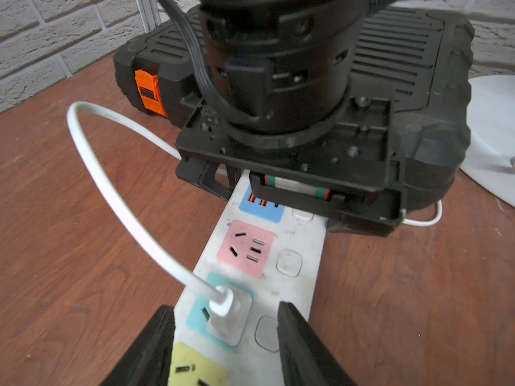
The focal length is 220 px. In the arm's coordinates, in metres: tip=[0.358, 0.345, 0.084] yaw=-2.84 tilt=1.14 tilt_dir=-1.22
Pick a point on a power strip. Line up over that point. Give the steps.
Power strip: pixel (297, 244)
Where the gripper would land: (236, 331)
Error right in the image ~ 0.040 m
Error up in the image ~ 0.045 m
Image right, in the arm's axes = (cos(yaw), sin(yaw)) = (cos(-2.84), sin(-2.84)) = (-0.955, -0.297)
Image up, in the arm's axes = (-sin(yaw), cos(yaw)) = (0.297, -0.955)
Move = error right * image right + error up * image up = 0.040 * (-0.955, -0.297) + 0.045 * (0.297, -0.955) = (-0.025, -0.055) m
New position = tip + move = (0.358, 0.345) + (-0.025, -0.055) = (0.333, 0.290) m
Length of the move = sqrt((-0.025)**2 + (-0.055)**2) = 0.060 m
Lined up before moving (within 0.02 m)? 0.060 >= 0.02, so no
